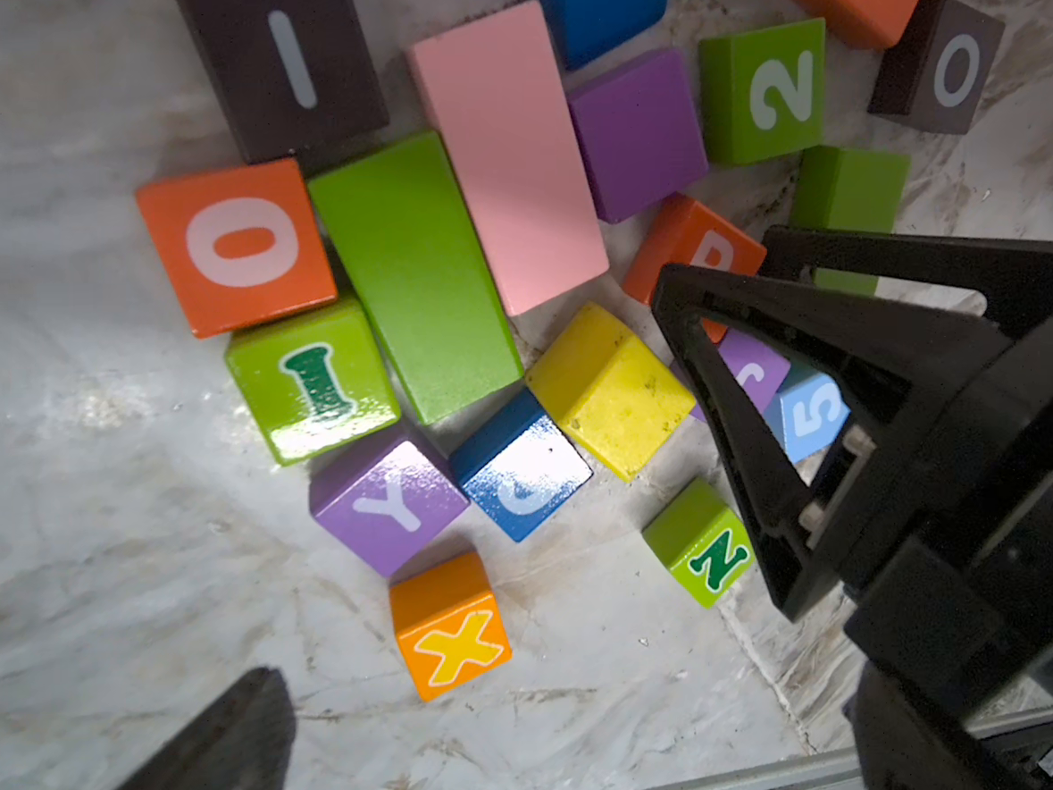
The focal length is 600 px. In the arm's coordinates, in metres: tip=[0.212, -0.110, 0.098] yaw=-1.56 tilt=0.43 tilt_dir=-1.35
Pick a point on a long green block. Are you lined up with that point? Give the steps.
Long green block: at (389, 205)
Spot straight below the gripper: (448, 438)
Gap right in the image ~ -0.011 m
Gap up in the image ~ 0.062 m
Image right, in the arm's axes = (cos(yaw), sin(yaw)) = (cos(-1.56), sin(-1.56)) = (0.011, -1.000)
Image up, in the arm's axes = (-sin(yaw), cos(yaw)) = (1.000, 0.011)
Move = gap right * image right + gap up * image up = -0.011 * (0.011, -1.000) + 0.062 * (1.000, 0.011) = (0.062, 0.012) m
Goal = tip + move = (0.212, -0.110) + (0.062, 0.012) = (0.274, -0.098) m
Distance to move = sqrt(0.062**2 + 0.012**2) = 0.063 m
Lined up (within 0.02 m)? 0.063 >= 0.02, so no
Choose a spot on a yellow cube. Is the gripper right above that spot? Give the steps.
Yellow cube: at (604, 387)
Spot straight below the gripper: (448, 438)
Gap right in the image ~ 0.033 m
Gap up in the image ~ 0.021 m
Image right, in the arm's axes = (cos(yaw), sin(yaw)) = (cos(-1.56), sin(-1.56)) = (0.011, -1.000)
Image up, in the arm's axes = (-sin(yaw), cos(yaw)) = (1.000, 0.011)
Move = gap right * image right + gap up * image up = 0.033 * (0.011, -1.000) + 0.021 * (1.000, 0.011) = (0.021, -0.033) m
Goal = tip + move = (0.212, -0.110) + (0.021, -0.033) = (0.233, -0.143) m
Distance to move = sqrt(0.021**2 + (-0.033)**2) = 0.039 m
Lined up (within 0.02 m)? 0.039 >= 0.02, so no
